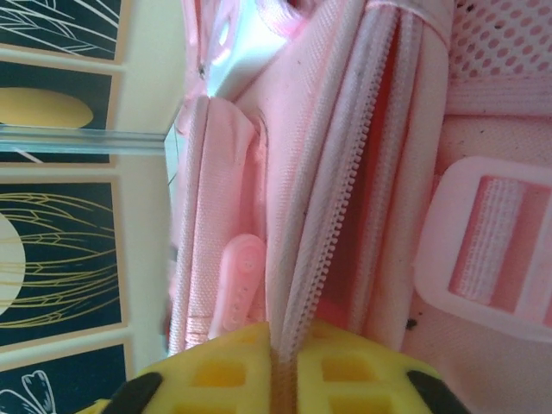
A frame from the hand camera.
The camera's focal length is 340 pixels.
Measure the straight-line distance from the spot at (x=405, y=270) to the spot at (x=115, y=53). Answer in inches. around 22.3 in
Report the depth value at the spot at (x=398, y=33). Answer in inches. around 2.9 in
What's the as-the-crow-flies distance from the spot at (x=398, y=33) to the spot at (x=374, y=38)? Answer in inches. around 0.3 in
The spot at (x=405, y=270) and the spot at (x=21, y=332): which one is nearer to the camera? the spot at (x=405, y=270)
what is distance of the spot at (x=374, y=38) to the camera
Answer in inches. around 2.8 in
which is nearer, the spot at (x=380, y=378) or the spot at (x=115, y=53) the spot at (x=380, y=378)
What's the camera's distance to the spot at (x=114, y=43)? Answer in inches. around 19.2 in
